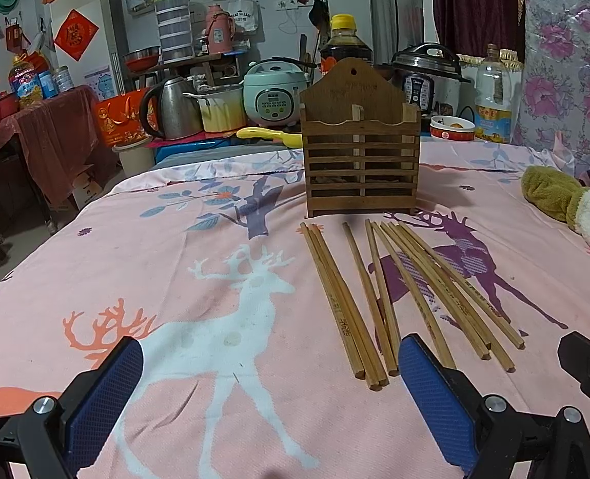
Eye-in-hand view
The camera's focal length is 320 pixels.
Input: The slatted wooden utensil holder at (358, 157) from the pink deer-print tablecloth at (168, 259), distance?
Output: 24.5 cm
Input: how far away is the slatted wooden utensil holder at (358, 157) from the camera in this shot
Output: 36.1 cm
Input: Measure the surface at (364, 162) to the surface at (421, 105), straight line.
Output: 68.9 cm
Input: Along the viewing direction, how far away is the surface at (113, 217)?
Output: 43.5 cm
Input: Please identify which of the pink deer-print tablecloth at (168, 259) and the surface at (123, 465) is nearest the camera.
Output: The surface at (123, 465)
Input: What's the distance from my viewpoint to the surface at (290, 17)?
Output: 197.4 cm
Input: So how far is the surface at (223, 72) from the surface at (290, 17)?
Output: 70.7 cm
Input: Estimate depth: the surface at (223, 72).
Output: 194.6 cm
